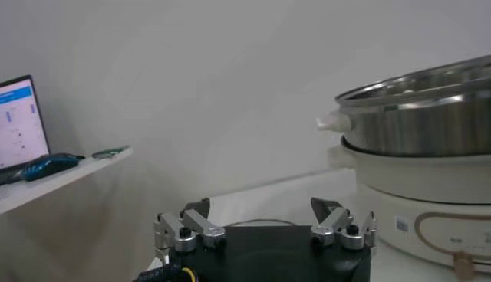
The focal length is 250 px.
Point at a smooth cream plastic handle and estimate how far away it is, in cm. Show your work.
Position in the image: (336, 122)
Opposite edges: (317, 121), (350, 121)
Apparent size = 350 − 317 = 33 px
Actual size ≈ 4.9 cm
Distance from the camera = focal length × actual size / apparent size = 250 × 4.9 / 33 = 37.1 cm
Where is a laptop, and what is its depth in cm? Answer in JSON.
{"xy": [23, 135], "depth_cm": 70.6}
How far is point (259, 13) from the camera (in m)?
0.641
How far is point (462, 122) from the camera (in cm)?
24.5
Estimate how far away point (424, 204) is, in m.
0.293
